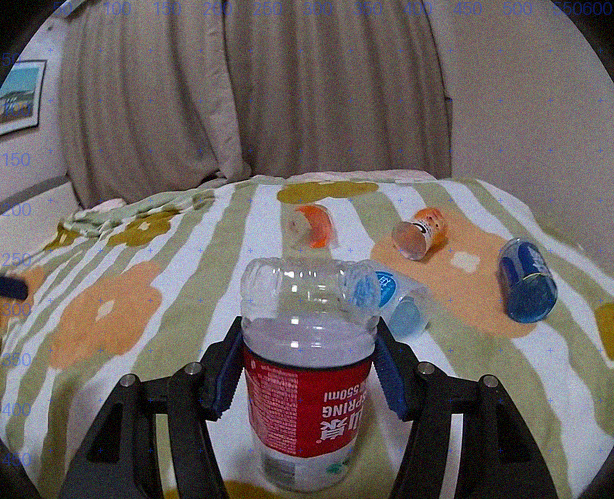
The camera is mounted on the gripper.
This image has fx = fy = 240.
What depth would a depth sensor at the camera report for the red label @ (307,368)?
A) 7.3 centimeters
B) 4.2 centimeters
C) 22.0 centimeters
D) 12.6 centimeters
A
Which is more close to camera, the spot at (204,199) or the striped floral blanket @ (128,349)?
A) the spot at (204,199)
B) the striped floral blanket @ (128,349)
B
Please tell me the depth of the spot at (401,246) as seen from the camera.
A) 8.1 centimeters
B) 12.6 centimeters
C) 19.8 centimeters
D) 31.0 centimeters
D
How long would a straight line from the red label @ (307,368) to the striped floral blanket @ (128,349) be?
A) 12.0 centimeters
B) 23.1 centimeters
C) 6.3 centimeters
B
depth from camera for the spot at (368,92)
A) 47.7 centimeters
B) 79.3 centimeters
B
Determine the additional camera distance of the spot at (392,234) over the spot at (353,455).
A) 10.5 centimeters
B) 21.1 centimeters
B
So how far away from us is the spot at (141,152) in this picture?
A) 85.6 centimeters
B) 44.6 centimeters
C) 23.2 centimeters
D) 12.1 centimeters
A
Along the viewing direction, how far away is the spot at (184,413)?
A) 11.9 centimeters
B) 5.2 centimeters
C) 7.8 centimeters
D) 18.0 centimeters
B
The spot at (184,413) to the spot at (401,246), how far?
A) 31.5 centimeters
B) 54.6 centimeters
A
